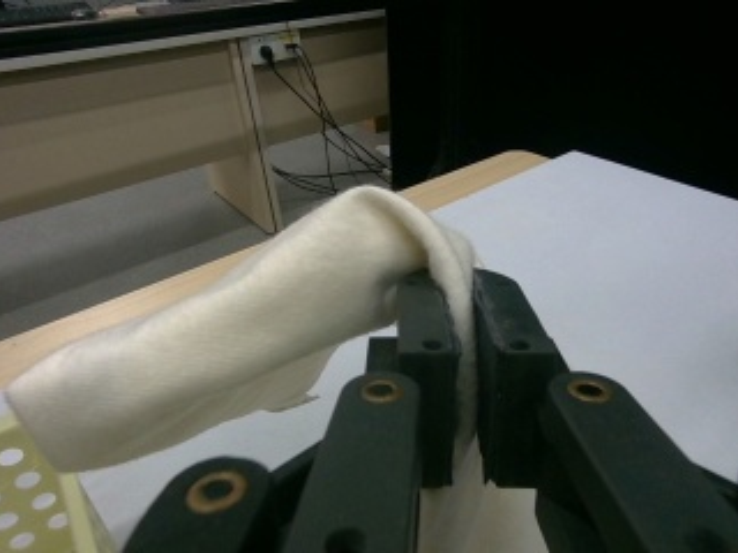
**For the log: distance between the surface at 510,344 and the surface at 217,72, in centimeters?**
165.1 centimeters

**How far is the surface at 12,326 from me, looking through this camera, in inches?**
61.2 inches

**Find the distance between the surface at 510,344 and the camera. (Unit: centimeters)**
7.8 centimeters

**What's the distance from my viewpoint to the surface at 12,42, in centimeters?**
117.5 centimeters

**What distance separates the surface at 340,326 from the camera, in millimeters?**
119 millimeters

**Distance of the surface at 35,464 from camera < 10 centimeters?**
no

